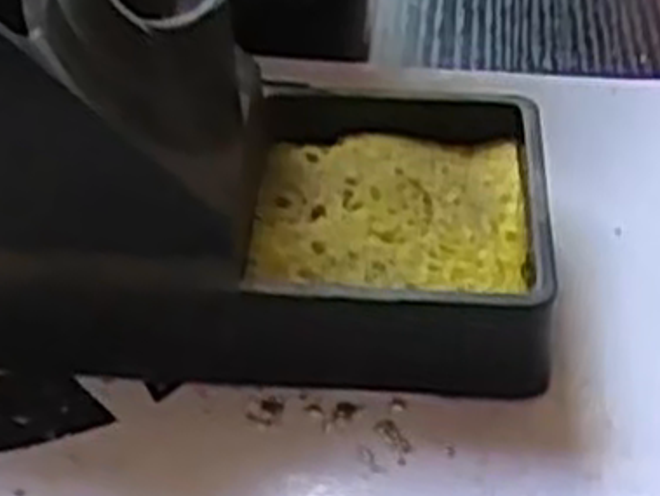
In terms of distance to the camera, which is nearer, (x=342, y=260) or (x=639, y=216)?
(x=342, y=260)

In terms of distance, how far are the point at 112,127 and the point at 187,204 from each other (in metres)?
0.020

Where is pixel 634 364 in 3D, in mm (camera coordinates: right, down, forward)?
(62, 24, 262)

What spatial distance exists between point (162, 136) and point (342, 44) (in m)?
0.119

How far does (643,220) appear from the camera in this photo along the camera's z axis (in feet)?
0.968

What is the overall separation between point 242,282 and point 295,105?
0.063 meters

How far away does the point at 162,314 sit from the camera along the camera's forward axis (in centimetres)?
24.8

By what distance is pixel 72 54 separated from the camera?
22.3cm

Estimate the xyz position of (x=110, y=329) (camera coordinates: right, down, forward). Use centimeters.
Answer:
(-4.3, 1.6, 25.1)

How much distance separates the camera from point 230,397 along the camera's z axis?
0.251 metres

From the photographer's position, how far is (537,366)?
0.249 metres

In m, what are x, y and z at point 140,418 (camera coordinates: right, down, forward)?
(-0.037, 0.033, 0.248)

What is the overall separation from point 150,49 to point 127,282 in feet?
0.150

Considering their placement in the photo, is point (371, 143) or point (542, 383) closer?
point (542, 383)

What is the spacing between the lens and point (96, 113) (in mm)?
226

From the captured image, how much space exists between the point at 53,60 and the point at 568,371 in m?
0.118

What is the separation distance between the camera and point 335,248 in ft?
0.851

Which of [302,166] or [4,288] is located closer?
[4,288]

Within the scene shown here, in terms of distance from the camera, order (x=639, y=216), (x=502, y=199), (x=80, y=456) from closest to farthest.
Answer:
(x=80, y=456) → (x=502, y=199) → (x=639, y=216)

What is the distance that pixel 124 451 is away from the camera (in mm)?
242

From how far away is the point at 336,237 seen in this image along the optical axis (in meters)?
0.262

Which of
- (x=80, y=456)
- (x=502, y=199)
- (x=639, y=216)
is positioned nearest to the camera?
(x=80, y=456)

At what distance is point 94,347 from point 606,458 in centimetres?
10.1
